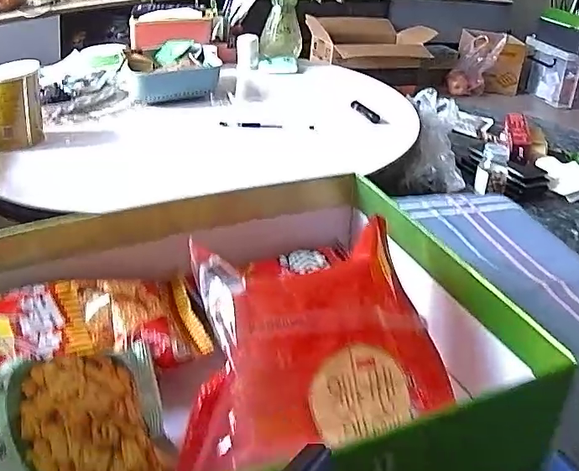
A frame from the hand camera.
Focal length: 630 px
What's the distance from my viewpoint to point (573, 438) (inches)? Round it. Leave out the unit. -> 11
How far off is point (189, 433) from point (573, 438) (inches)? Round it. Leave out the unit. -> 7
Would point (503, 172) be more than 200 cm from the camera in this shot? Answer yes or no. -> No
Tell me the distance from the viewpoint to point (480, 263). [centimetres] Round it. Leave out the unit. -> 43
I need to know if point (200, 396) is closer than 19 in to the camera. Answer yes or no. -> Yes
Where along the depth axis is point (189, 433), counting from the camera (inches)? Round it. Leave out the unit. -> 10
